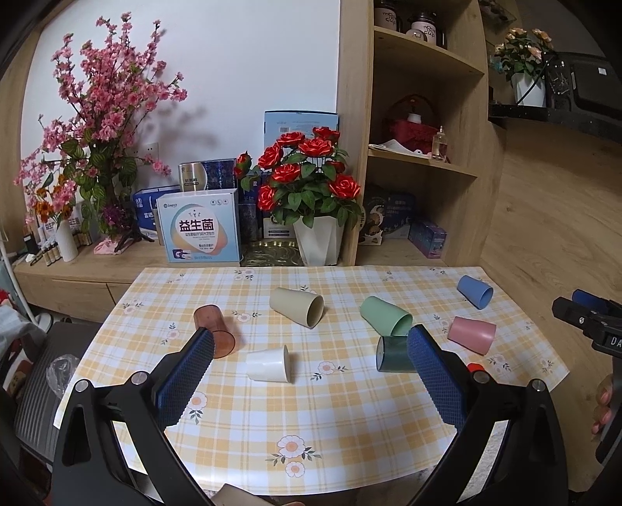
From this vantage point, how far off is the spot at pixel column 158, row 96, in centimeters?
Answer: 57.9cm
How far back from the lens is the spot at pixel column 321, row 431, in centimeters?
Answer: 29.3cm
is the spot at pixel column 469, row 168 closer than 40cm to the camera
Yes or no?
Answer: no
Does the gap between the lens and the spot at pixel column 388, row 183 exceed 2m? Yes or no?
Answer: no
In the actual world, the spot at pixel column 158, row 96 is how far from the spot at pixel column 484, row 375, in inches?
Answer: 39.8in
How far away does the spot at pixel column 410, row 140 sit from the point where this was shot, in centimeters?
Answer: 73.7cm
